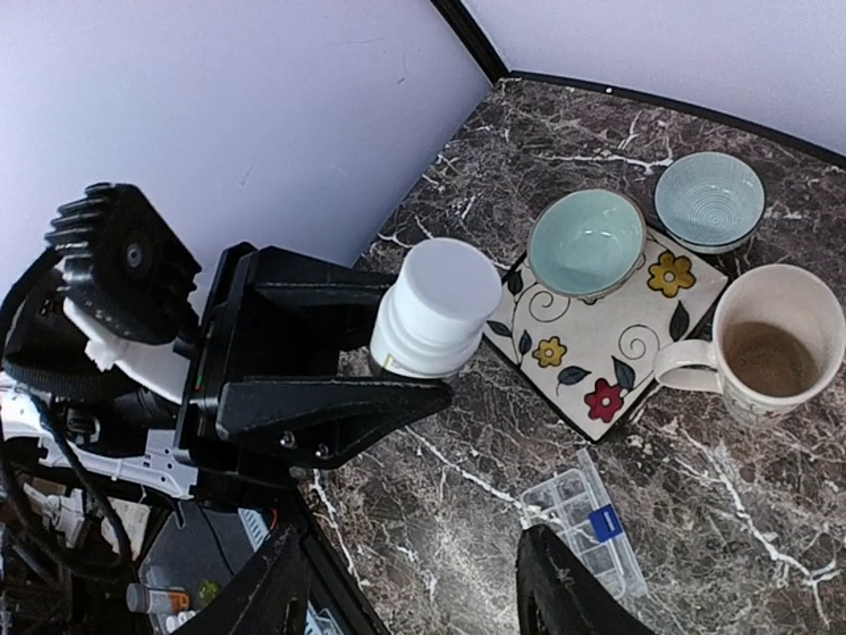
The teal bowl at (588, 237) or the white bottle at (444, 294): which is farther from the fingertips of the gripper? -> The teal bowl
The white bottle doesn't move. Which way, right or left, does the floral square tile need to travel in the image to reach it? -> Left
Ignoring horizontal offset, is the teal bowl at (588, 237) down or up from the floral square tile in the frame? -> Up
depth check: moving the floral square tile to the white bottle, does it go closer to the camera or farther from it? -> Closer
